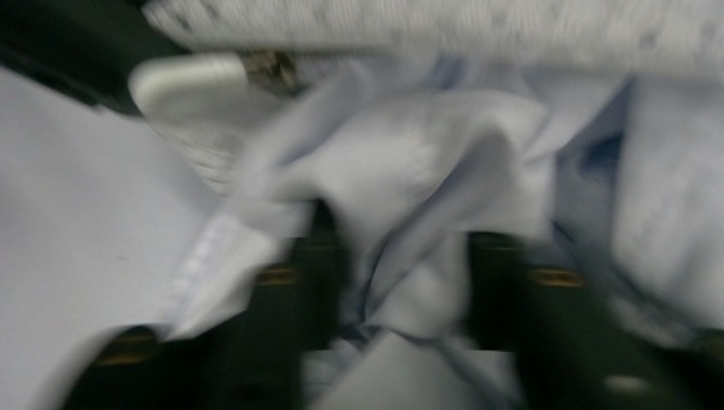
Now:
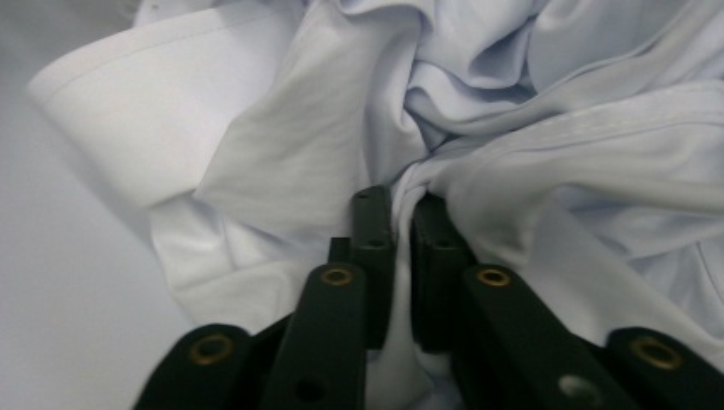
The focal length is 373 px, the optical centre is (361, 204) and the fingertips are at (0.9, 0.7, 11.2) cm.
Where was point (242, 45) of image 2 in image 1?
[260, 235]
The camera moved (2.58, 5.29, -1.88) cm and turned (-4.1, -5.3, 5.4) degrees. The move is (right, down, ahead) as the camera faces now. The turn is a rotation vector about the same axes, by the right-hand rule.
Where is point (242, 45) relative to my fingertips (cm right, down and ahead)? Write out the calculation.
Match in image 1: (260, 235)
Lens distortion: small
Corrected for the turn = (260, 235) rotated by (4.1, 5.3, -5.4) degrees = (299, 215)
Shift in y = 215 - 45 = 170 px
Pixels from centre = 215 - 204 = 11 px
Depth = (focal length · move down - pixels from centre · move ahead) / shift = (373 · 5.29 - 11 · (-1.88)) / 170 = (1973.17 - (-20.68)) / 170 = 1993.85 / 170 = 11.7 cm
Right of the camera = (x - centre x) · depth / focal length = (242 - 361) · 11.7 / 373 = -3.7 cm
Down from the camera = (y - centre y) · depth / focal length = (45 - 204) · 11.7 / 373 = -5.0 cm
From the fingertips = (right, down, depth) - fingertips = (-3.7, -5.0, 11.7) - (0.9, 0.7, 11.2) = (-4.6, -5.7, 0.5) cm
Is that point where the fingertips would close? no
